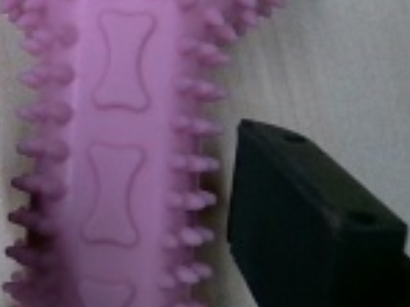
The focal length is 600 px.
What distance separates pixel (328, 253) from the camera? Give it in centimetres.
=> 7.4cm
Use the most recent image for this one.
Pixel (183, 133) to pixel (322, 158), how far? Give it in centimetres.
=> 2.1cm
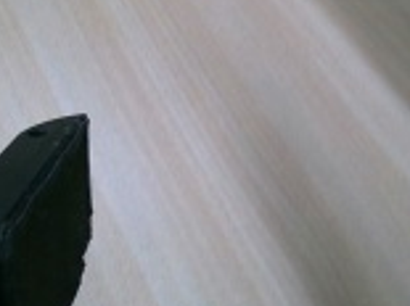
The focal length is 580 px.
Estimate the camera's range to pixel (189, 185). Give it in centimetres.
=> 18.1cm
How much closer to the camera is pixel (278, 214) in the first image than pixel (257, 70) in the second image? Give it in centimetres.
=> 10.0cm
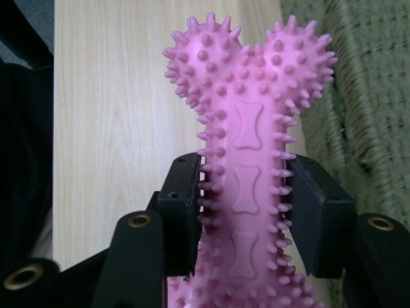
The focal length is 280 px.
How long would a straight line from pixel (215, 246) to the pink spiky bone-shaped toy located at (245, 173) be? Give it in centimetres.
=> 2.2cm
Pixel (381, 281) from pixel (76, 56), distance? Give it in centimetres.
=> 33.1cm
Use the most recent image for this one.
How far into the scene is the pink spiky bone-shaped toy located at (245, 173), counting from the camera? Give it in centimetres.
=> 7.7cm
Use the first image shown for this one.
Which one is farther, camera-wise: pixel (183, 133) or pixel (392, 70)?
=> pixel (392, 70)
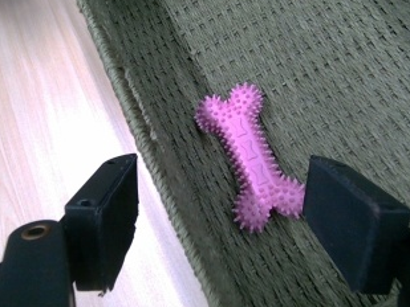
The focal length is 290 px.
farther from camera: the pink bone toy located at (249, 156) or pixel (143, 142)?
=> the pink bone toy located at (249, 156)
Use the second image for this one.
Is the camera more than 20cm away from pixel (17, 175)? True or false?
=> false
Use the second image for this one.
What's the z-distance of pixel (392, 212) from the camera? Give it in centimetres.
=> 16.4cm
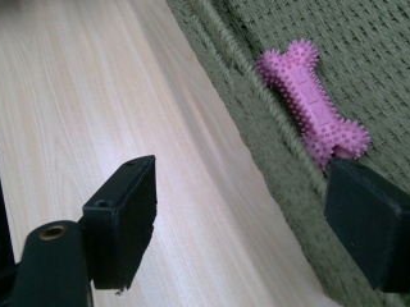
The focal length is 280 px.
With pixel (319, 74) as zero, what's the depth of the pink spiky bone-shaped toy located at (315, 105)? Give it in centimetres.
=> -3.8cm
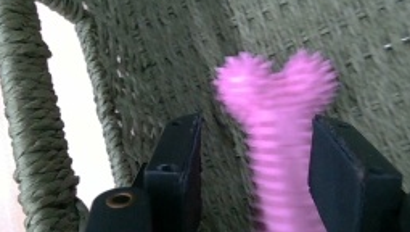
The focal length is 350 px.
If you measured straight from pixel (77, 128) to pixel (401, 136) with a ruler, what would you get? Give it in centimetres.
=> 19.2cm
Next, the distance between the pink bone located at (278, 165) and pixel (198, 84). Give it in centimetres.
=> 7.2cm
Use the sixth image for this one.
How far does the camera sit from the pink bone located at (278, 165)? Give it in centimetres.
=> 16.0cm
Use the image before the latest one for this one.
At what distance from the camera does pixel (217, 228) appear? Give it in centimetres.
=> 23.8cm
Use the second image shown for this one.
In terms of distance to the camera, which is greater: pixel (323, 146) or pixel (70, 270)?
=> pixel (323, 146)
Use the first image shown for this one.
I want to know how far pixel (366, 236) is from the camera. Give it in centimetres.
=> 7.2cm
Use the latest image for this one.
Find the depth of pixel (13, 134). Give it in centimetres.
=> 9.5cm
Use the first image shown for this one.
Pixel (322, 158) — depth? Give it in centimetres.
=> 8.7cm
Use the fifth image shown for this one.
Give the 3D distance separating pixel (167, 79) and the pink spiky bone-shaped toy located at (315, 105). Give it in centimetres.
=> 15.4cm
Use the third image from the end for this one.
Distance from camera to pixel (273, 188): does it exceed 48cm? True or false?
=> false
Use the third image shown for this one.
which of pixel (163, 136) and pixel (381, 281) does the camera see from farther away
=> pixel (163, 136)
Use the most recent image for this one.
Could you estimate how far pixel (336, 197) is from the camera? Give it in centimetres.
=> 8.0cm
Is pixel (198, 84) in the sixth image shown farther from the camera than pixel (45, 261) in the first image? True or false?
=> true
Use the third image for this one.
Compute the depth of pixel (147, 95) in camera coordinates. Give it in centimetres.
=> 28.0cm
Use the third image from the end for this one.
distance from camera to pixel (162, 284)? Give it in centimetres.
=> 24.2cm
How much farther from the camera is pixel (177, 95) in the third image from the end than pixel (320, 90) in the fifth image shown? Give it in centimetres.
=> 5.0cm
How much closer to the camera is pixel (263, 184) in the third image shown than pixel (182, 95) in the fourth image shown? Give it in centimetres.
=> 20.2cm
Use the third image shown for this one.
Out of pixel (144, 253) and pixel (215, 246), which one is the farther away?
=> pixel (215, 246)
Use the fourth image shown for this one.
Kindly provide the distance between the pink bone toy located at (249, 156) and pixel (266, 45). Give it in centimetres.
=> 12.2cm
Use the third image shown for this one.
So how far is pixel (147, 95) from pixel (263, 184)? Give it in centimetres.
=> 22.6cm
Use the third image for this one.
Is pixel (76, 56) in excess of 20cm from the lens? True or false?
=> true
